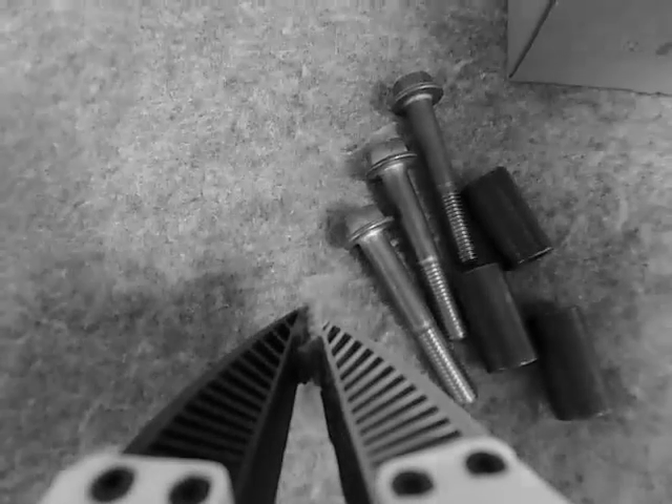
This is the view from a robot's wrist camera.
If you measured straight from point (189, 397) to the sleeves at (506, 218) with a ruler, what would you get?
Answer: 115 mm
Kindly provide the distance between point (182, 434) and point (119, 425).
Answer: 87 mm
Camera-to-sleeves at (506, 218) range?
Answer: 159 mm
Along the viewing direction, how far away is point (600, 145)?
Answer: 179 mm
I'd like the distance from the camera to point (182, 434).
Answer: 84 mm
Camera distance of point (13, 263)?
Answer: 172 mm
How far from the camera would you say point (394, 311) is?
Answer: 164 mm
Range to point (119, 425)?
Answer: 155 mm
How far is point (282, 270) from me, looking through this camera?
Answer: 169 mm
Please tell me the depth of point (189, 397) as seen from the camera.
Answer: 93 mm
